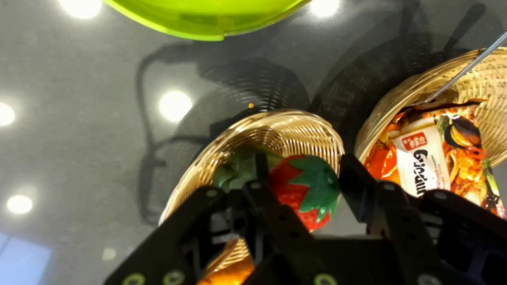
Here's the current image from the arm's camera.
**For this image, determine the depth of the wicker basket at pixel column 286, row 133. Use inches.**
12.0

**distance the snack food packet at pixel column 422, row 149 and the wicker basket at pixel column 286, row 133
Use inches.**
5.5

